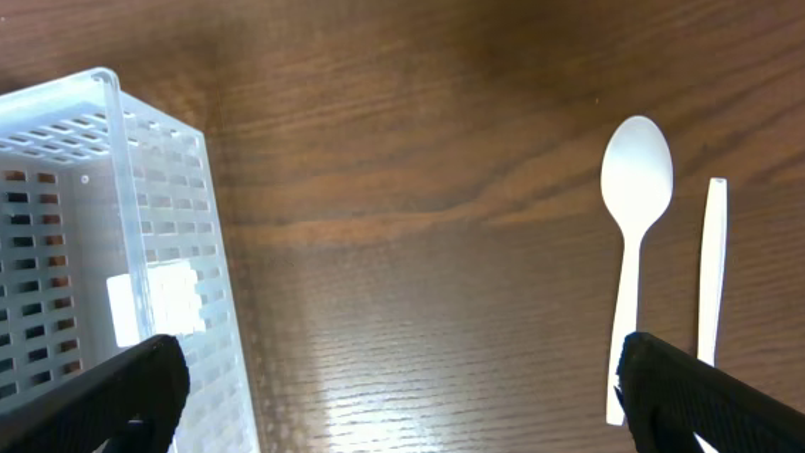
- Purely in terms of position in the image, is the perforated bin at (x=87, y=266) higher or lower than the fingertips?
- Higher.
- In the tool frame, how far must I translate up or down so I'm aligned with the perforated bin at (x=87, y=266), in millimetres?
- 92 mm down.
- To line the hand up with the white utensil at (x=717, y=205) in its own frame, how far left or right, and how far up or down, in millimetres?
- 174 mm right, 32 mm down.
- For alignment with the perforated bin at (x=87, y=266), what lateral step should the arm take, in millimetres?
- 202 mm left.
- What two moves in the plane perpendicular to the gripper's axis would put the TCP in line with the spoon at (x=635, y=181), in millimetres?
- 131 mm right, 22 mm down.
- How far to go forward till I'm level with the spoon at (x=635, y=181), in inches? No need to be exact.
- 6 in.
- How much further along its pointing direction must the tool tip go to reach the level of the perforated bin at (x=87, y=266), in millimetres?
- 183 mm.
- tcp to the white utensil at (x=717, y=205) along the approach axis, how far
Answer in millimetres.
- 153 mm.
